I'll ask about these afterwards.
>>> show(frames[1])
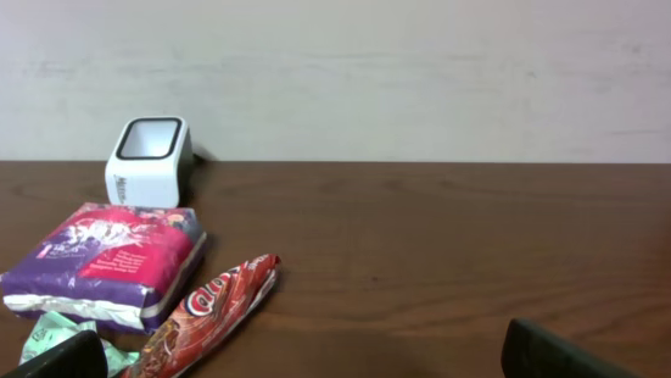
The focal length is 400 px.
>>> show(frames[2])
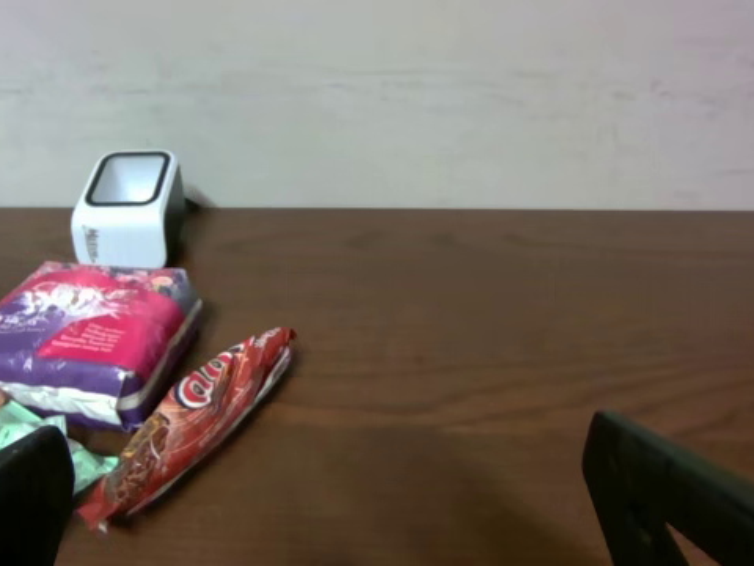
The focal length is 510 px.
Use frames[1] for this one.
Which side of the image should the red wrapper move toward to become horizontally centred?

right

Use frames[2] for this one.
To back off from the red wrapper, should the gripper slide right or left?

right

